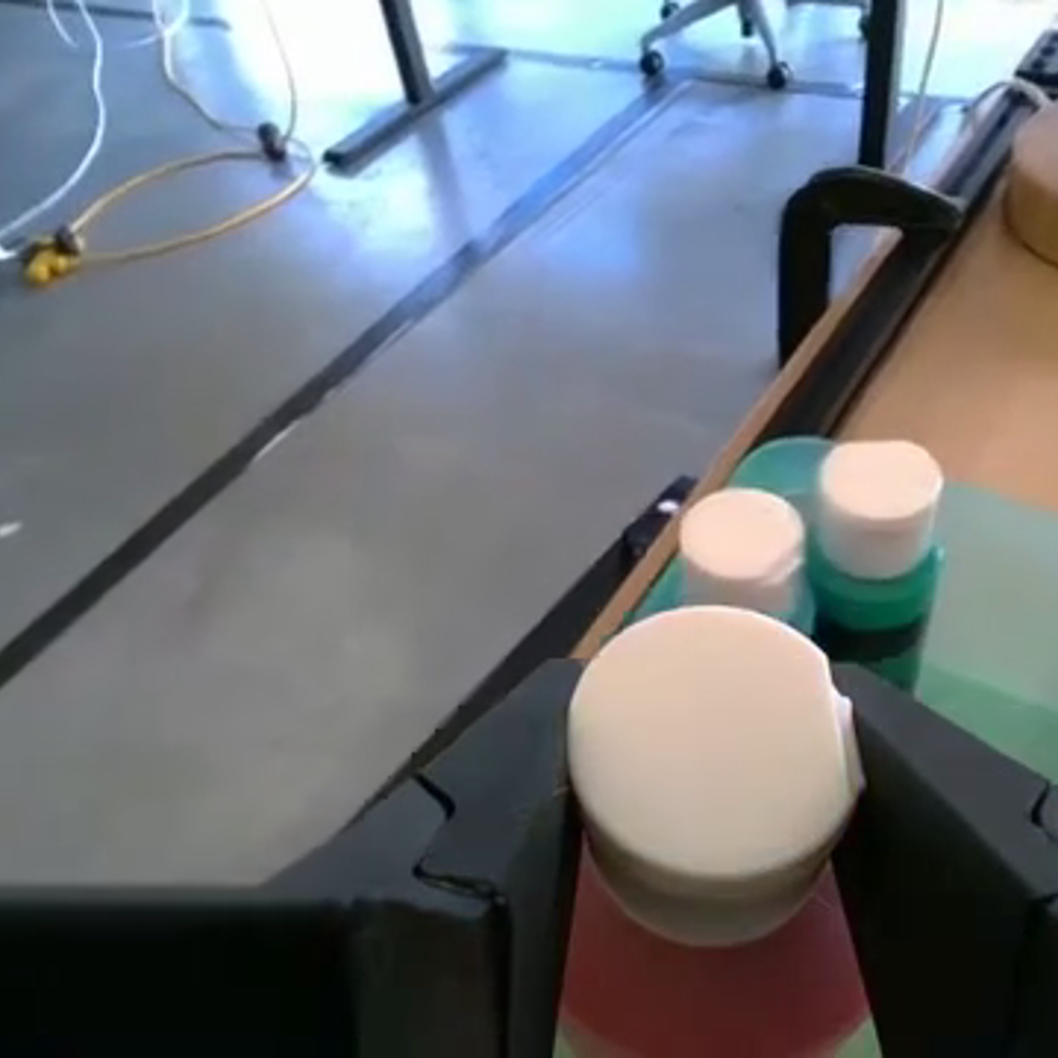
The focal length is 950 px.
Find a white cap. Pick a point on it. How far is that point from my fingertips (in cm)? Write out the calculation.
Where the fingertips would meet: at (696, 704), depth ≈ 11.0 cm
White cap: at (883, 483), depth ≈ 21.5 cm
Ahead = object depth − fingertip depth = 21.5 − 11.0 = 10.5 cm
Right of the fingertips ≈ 5.2 cm
Down from the fingertips ≈ -3.1 cm
Distance = √(ahead² + right² + down²) = √(10.5² + 5.2² + (-3.1)²) = 12.1 cm
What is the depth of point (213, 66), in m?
3.165
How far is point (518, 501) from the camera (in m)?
1.591
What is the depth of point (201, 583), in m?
1.537
